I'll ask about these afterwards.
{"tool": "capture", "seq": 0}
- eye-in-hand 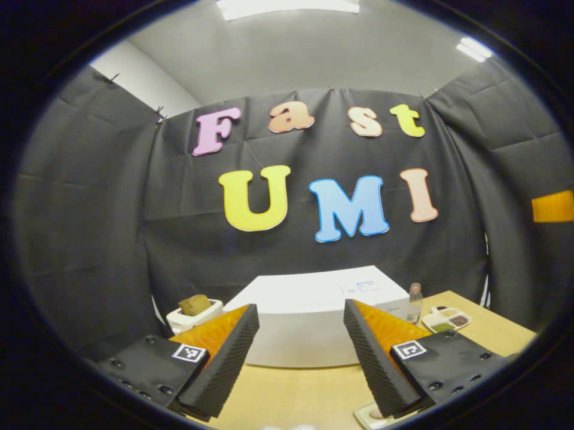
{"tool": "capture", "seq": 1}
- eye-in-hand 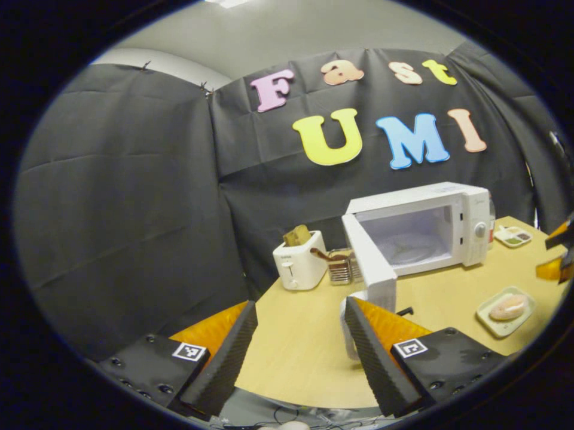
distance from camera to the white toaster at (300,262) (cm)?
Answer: ~60.1 cm
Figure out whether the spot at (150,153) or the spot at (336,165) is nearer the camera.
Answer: The spot at (150,153)
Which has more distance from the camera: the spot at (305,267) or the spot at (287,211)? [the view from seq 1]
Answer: The spot at (287,211)
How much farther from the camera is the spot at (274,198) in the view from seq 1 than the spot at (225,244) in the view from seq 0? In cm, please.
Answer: 13.6 cm
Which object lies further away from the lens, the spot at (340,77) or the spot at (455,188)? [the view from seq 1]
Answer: The spot at (340,77)
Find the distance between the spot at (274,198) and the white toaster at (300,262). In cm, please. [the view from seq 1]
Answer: ~49.9 cm
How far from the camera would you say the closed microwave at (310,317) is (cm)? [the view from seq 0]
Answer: ~35.9 cm
